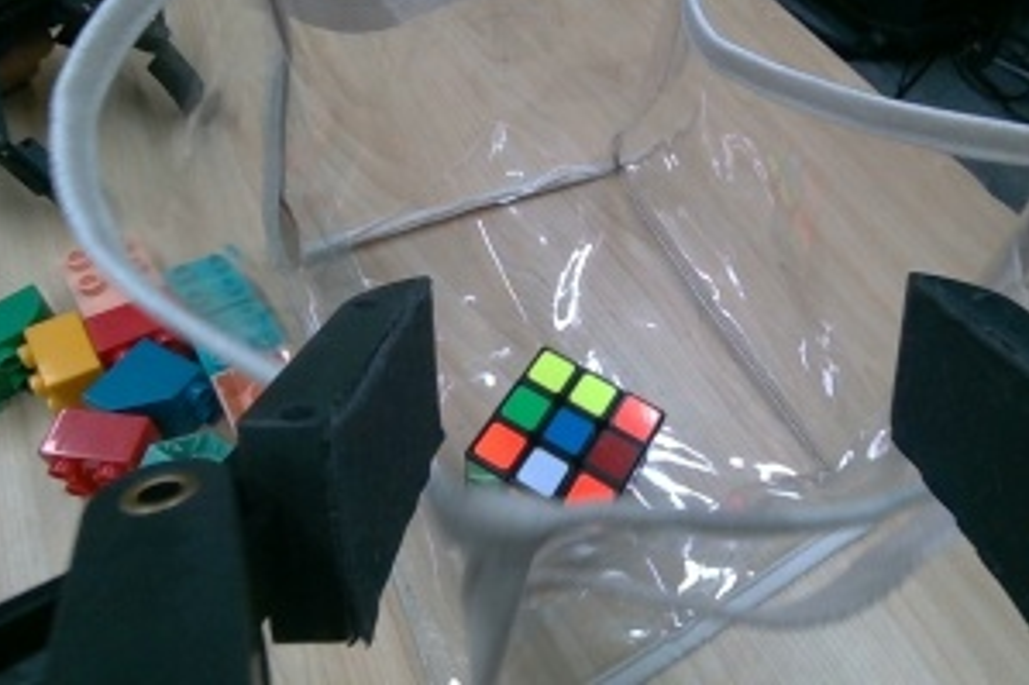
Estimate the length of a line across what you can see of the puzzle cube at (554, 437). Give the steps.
Actual span ≈ 5.5 cm
Opposite edges: (496, 406), (629, 478)
Span in pixels = √((629 - 496)² + (478 - 406)²) = 151 px
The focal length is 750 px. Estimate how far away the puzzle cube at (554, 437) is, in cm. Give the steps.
Distance = focal length · actual span / span in pixels = 750 · 5.5 / 151 = 27.3 cm
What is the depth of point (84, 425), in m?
0.27
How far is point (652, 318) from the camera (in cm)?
38.6
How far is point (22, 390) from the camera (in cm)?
30.7
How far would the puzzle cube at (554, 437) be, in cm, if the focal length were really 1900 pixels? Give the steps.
Distance = focal length · actual span / span in pixels = 1900 · 5.5 / 151 = 69.2 cm
